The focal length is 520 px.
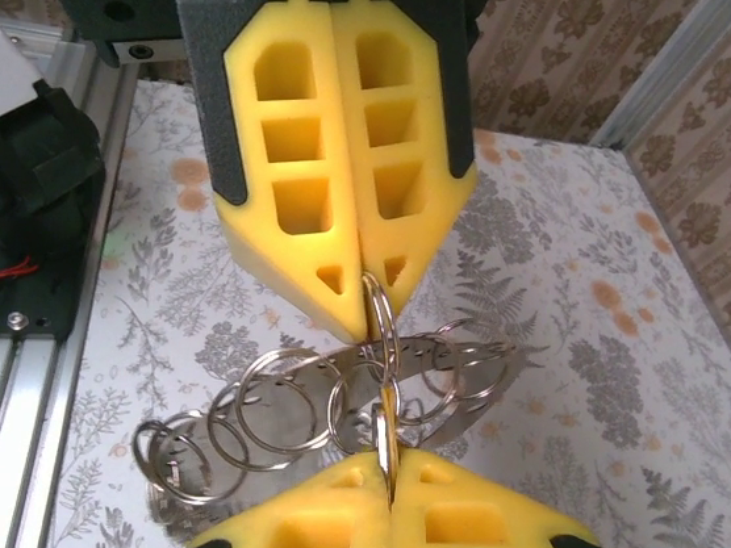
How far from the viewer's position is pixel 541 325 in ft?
1.818

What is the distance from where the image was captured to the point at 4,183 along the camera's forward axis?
347 millimetres

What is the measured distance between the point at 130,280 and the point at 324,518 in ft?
1.447

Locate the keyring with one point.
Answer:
(303,422)

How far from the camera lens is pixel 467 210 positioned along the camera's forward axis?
63.0 centimetres

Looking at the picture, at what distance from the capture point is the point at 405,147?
0.321 ft

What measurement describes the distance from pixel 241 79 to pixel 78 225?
41.4cm

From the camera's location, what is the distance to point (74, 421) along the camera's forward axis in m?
0.384

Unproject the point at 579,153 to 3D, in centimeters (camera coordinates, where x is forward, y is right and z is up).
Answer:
(77.1, 32.5, 18.4)

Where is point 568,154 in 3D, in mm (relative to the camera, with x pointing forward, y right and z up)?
(761, 304, 179)

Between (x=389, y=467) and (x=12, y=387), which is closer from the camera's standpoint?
(x=389, y=467)

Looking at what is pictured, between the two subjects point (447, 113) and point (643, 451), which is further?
point (643, 451)

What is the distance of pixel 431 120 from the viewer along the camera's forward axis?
99mm

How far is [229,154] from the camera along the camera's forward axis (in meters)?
0.091

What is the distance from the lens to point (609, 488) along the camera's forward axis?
463 mm

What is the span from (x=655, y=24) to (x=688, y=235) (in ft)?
0.994

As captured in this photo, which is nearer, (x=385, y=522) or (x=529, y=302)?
(x=385, y=522)

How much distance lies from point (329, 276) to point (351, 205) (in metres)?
0.014
